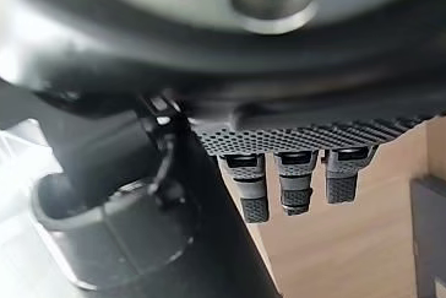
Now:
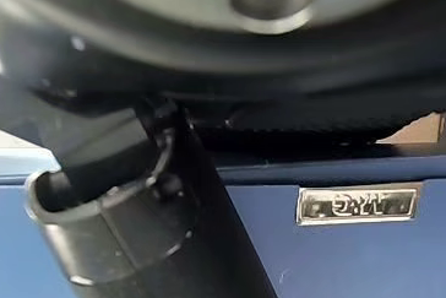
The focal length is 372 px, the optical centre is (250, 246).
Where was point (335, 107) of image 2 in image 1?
on the gripper
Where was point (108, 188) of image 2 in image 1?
on the gripper
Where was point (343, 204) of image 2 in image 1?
out of view
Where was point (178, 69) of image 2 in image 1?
on the gripper
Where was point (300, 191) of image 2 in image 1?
out of view
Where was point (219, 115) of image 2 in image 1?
on the gripper
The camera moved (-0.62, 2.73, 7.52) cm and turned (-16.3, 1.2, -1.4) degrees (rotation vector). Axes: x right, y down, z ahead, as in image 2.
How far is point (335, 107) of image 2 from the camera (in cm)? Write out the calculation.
Same point in image 1: it moves with the camera, so can't triangulate
Depth ≈ 6.1 cm
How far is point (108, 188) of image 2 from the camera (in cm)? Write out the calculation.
Same point in image 1: it moves with the camera, so can't triangulate
Depth ≈ 6.3 cm
